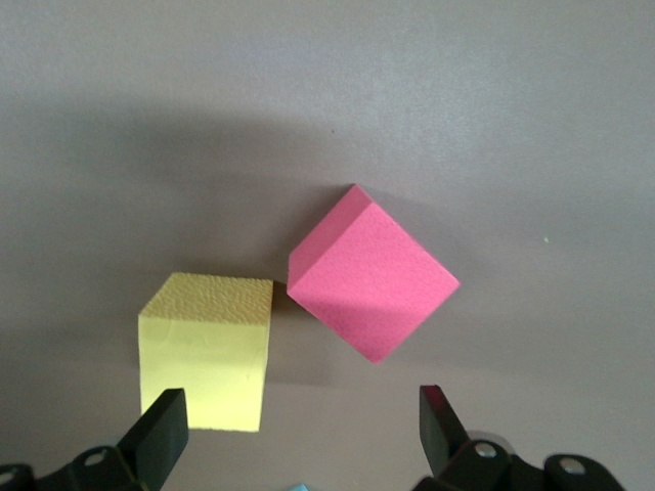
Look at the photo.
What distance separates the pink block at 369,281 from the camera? 18.4 centimetres
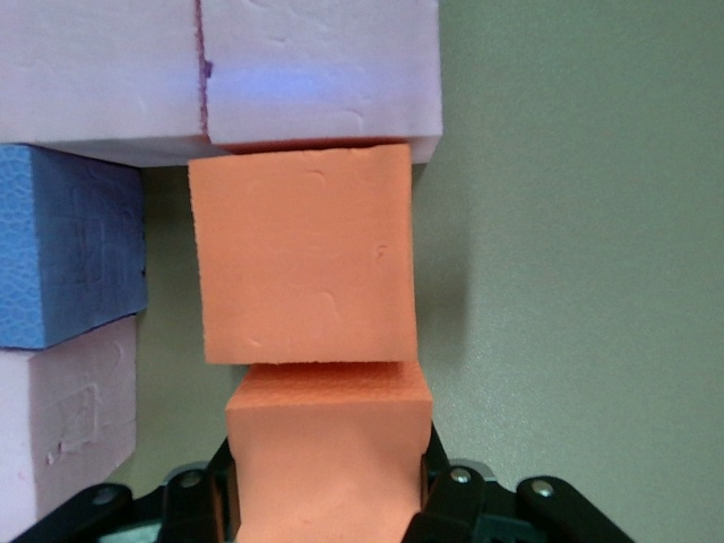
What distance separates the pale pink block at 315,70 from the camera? 11.4 centimetres
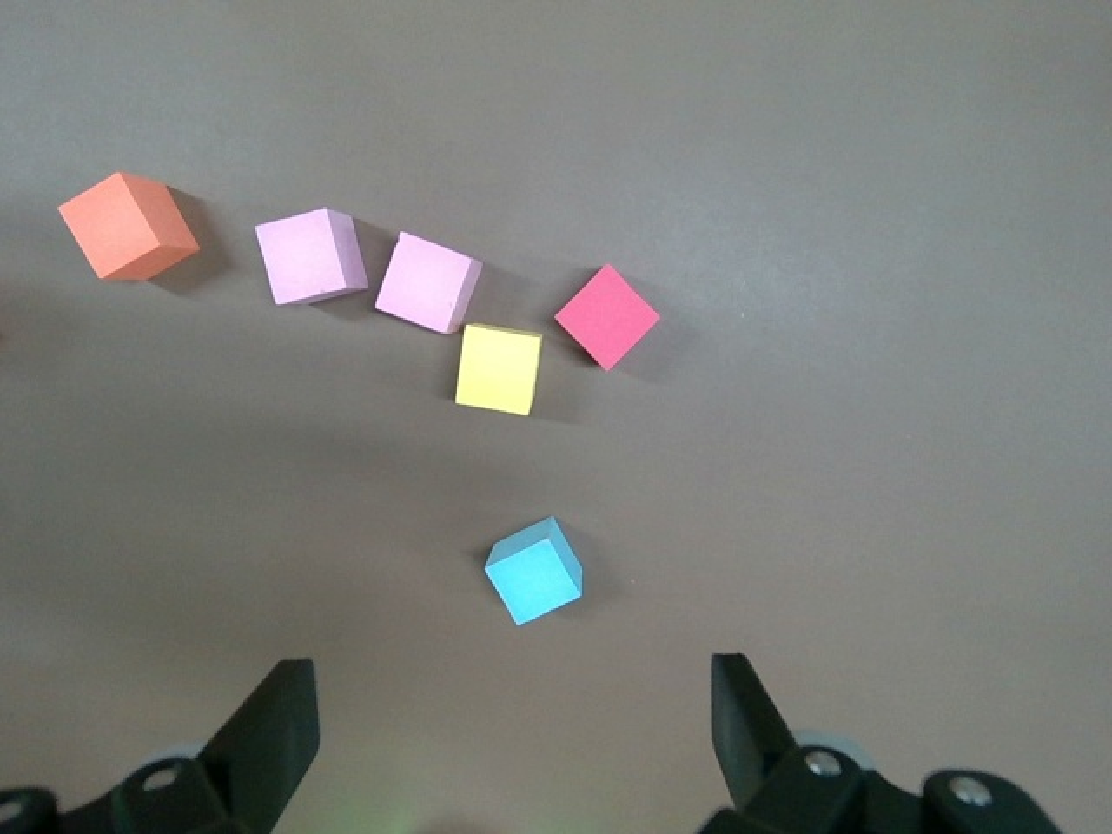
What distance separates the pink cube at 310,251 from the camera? 52.8 centimetres
